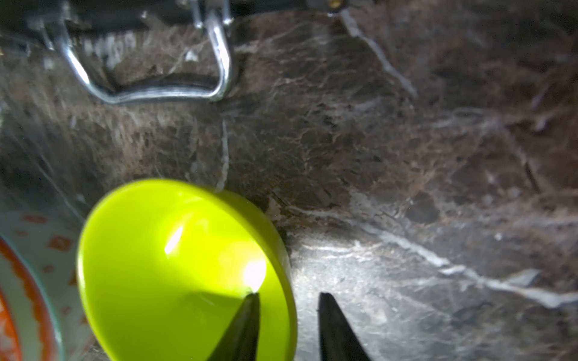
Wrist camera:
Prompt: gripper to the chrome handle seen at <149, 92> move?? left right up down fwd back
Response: Travel 86 millimeters left, 80 millimeters up and 73 millimeters forward.

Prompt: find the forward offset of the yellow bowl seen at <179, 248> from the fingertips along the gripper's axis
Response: Looks like 35 millimeters.

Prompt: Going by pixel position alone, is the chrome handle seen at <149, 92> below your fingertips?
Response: No.

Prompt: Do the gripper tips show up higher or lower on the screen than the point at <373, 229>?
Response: The gripper tips are lower in the picture.

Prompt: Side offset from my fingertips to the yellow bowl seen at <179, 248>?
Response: Roughly 69 millimeters left for the yellow bowl seen at <179, 248>.

